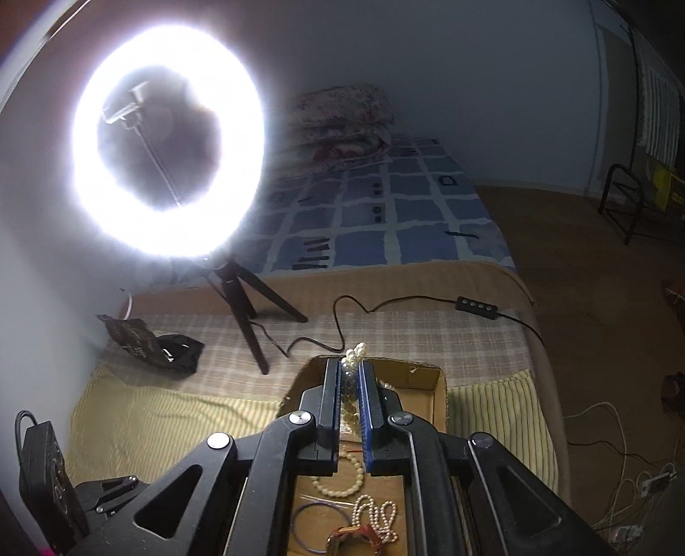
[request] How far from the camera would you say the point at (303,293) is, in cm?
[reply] 49.0 cm
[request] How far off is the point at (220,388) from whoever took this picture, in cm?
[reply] 37.7 cm
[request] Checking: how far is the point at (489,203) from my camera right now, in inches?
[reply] 46.5 in
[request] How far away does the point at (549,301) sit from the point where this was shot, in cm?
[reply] 73.3 cm
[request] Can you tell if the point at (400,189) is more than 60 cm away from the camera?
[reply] yes
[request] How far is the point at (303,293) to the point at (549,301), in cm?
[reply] 84.0 cm
